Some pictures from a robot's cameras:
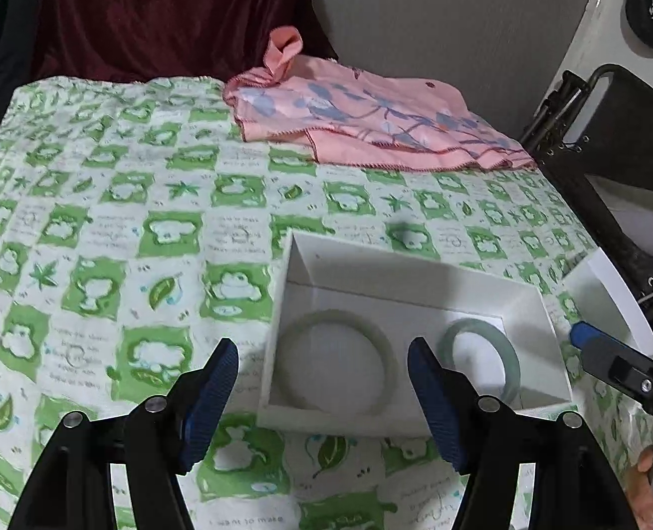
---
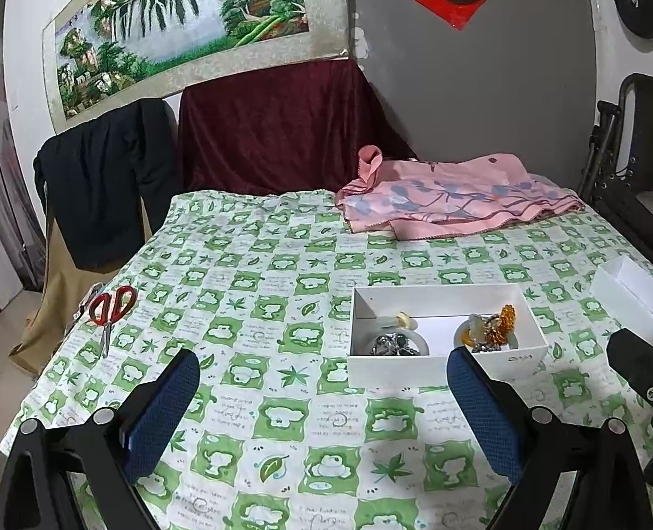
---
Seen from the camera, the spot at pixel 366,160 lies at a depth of 622 mm.
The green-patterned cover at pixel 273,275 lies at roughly 425 mm from the camera.
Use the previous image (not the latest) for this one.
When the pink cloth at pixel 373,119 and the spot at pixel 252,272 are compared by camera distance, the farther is the pink cloth at pixel 373,119.
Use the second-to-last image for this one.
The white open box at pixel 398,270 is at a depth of 181 mm.
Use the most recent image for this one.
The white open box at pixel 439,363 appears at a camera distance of 237 mm.
